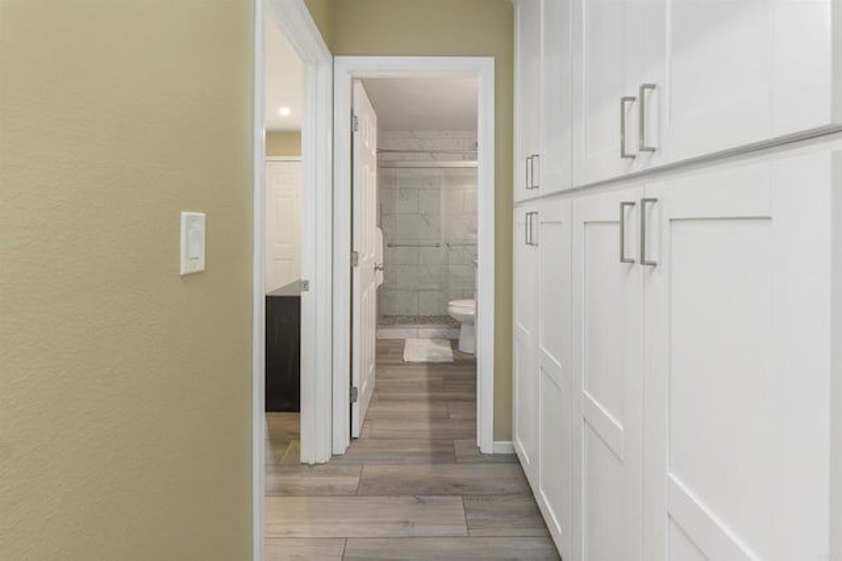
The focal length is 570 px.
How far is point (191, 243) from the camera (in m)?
1.171
